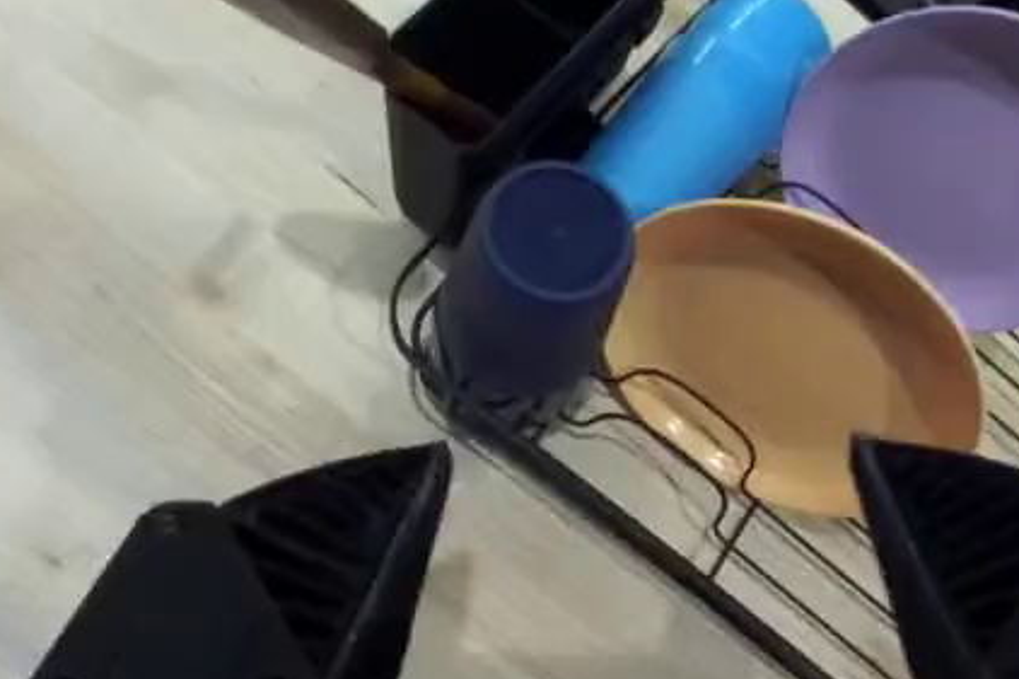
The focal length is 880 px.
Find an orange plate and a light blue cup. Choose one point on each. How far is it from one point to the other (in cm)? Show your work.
Orange plate: pixel (776, 310), depth ≈ 37.9 cm
Light blue cup: pixel (694, 126), depth ≈ 41.3 cm
Offset in the image plane ≈ 9.4 cm
Depth offset = 41.3 − 37.9 = 3.4 cm
Total distance = √(offset in the image plane² + depth offset²) = √(9.4² + 3.4²) = 10.0 cm
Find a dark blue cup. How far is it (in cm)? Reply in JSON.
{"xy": [534, 283], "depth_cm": 28.6}
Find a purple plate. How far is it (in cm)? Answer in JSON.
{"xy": [969, 136], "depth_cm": 42.9}
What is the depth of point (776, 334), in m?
0.388
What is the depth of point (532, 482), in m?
0.433
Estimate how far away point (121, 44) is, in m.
0.424
